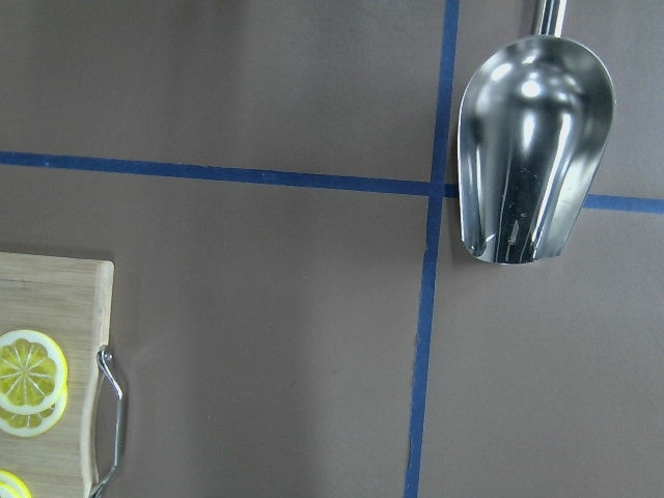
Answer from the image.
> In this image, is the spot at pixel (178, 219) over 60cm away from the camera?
no
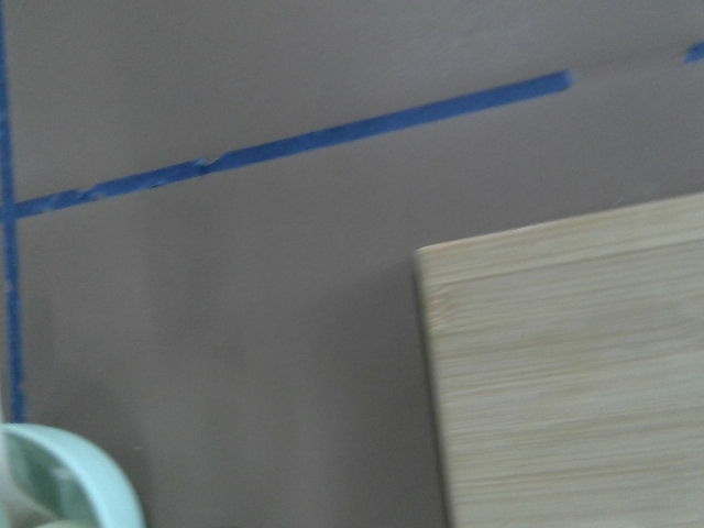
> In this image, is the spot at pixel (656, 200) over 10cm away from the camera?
yes
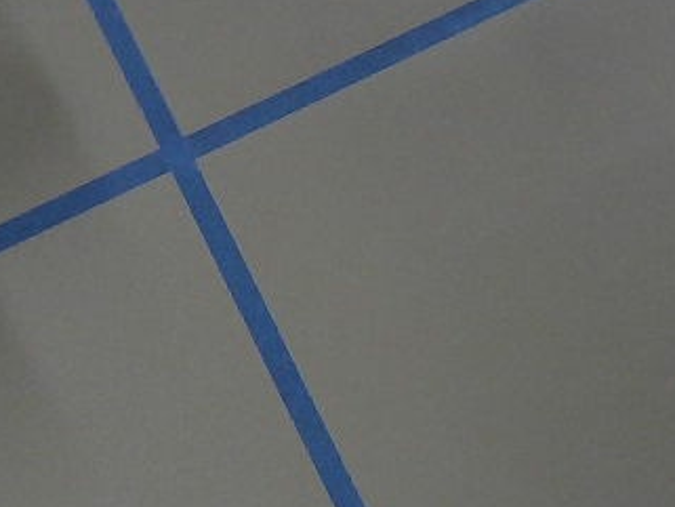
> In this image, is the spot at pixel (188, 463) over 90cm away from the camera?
no
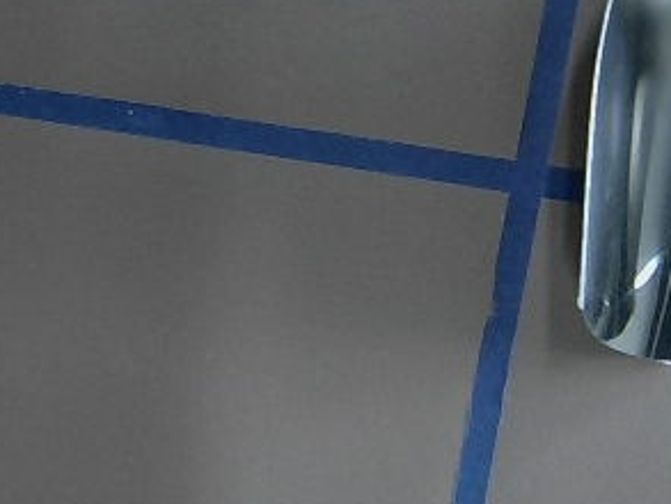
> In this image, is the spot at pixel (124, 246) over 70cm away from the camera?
no
